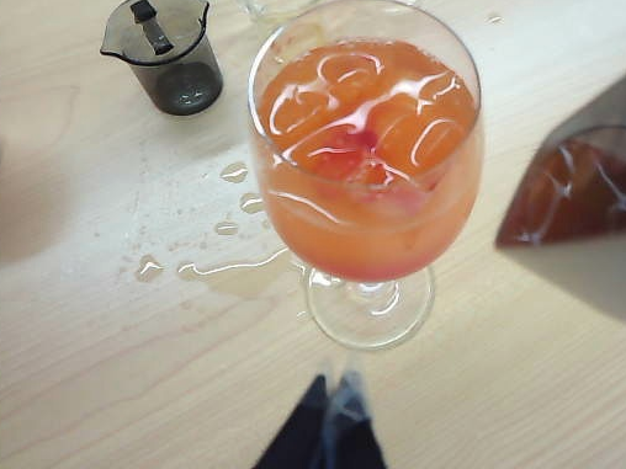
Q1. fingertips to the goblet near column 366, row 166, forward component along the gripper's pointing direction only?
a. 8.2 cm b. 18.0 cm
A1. a

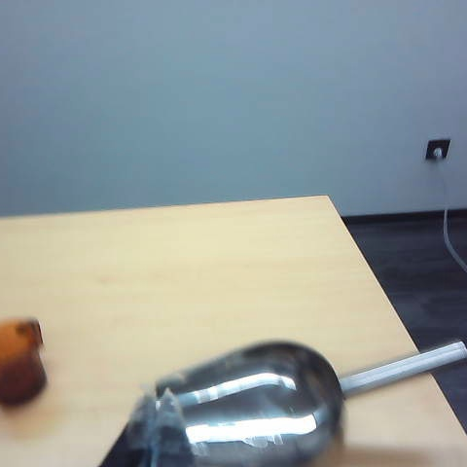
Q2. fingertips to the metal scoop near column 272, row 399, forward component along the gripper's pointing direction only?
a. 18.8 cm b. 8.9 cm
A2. a

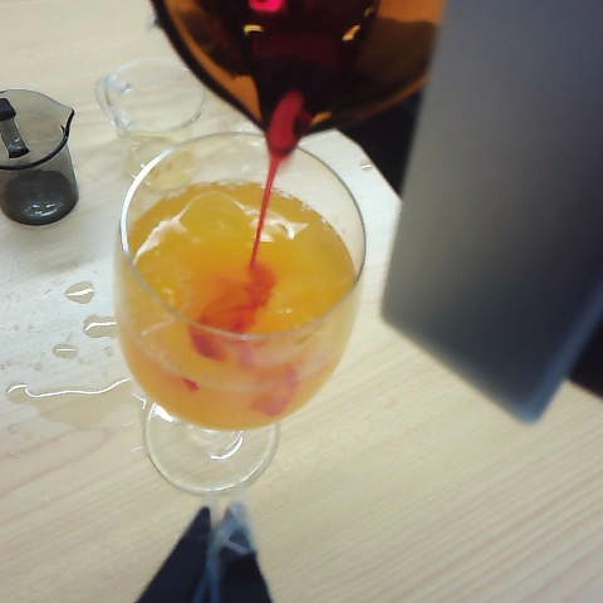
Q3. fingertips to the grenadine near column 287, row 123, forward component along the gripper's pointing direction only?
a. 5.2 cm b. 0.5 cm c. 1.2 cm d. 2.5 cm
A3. a

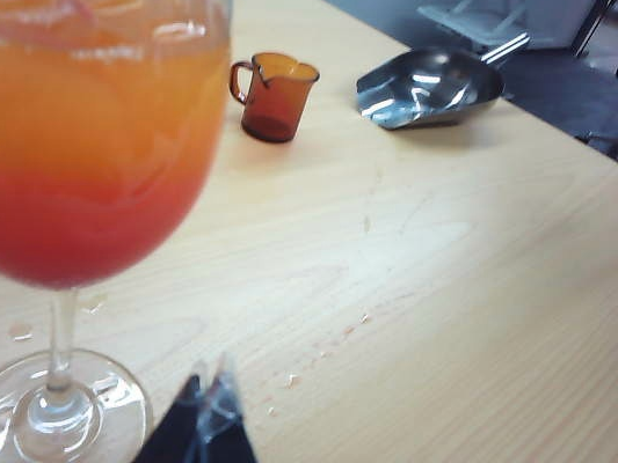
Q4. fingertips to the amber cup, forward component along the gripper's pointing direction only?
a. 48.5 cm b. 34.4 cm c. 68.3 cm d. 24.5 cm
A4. b

